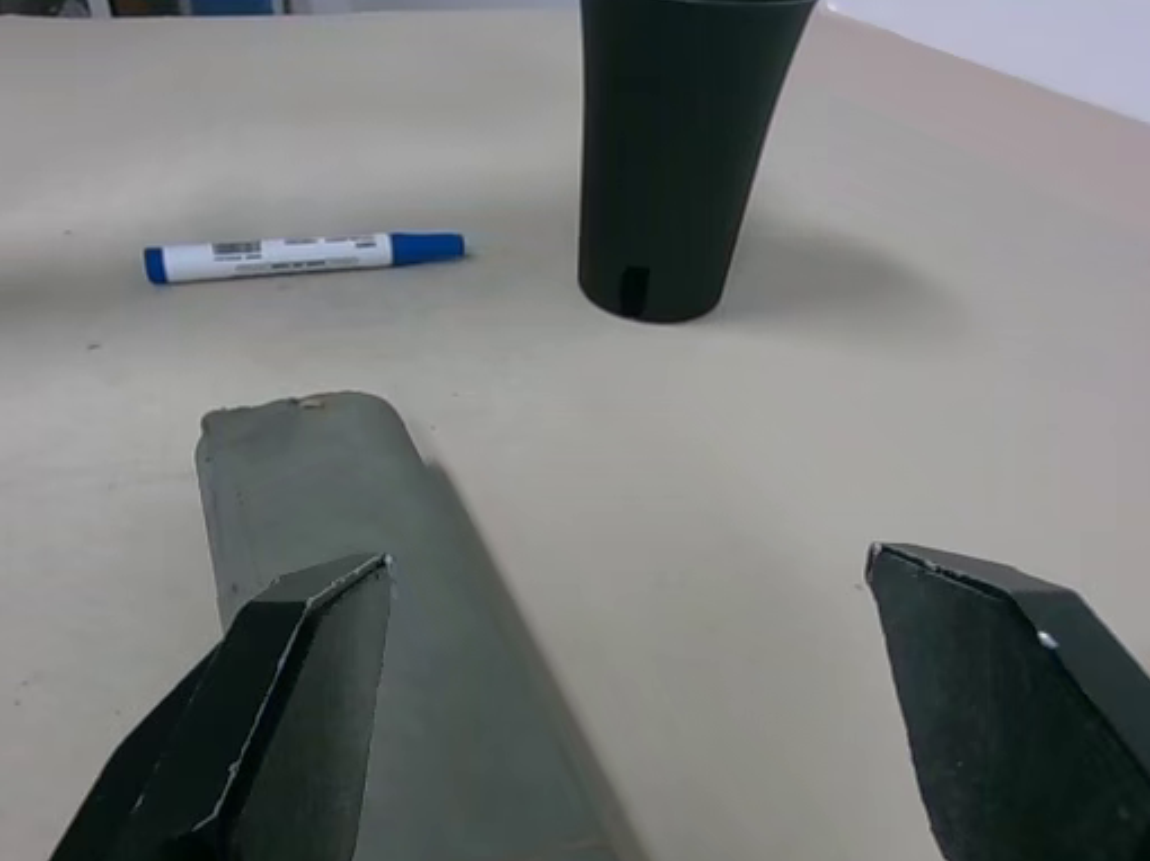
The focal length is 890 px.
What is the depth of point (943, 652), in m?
0.085
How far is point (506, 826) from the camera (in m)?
0.150
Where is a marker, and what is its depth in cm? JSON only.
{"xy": [370, 251], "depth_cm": 35.7}
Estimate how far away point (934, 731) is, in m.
0.086
